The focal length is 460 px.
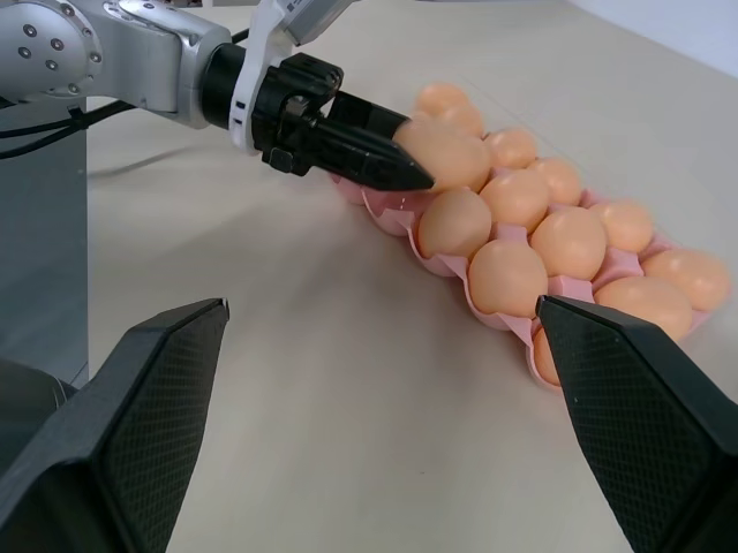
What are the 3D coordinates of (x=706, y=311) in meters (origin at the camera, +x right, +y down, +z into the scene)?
(0.180, 0.019, 0.236)

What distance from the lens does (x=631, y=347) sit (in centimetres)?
7.1

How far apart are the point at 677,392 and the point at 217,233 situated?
10.96 inches

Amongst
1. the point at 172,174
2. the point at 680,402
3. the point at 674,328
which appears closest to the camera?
the point at 680,402

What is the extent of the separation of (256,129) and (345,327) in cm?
11.6

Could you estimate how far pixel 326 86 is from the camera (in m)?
0.24

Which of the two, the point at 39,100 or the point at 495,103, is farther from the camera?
the point at 495,103

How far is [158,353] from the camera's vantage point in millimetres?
69

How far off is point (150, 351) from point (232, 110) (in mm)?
195

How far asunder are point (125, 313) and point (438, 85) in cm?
30.9

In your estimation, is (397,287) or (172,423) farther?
(397,287)

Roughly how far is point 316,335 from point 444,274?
3.25 inches

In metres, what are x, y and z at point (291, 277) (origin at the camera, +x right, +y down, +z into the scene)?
(-0.044, 0.001, 0.276)

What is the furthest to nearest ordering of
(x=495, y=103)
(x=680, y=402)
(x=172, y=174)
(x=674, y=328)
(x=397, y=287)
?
(x=495, y=103) → (x=172, y=174) → (x=397, y=287) → (x=674, y=328) → (x=680, y=402)

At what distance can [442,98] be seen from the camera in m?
0.39

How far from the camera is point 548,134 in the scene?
43.4cm

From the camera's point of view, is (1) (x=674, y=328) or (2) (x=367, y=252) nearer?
(1) (x=674, y=328)

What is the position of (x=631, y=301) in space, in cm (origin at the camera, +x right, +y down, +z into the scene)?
(13.1, 1.2, 22.2)

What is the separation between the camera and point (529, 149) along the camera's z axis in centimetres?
31.5

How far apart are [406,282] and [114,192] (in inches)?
8.55

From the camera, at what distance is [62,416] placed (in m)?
0.06

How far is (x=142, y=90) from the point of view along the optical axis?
0.794 feet

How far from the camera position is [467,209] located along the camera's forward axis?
0.830 ft
